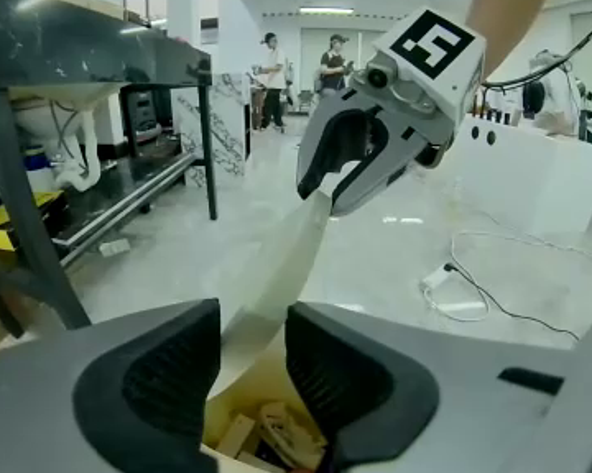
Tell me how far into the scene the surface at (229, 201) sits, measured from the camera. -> approx. 1.559 metres
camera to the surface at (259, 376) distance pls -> approx. 0.502 metres
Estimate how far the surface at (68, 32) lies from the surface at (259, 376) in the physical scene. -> approx. 0.753 metres
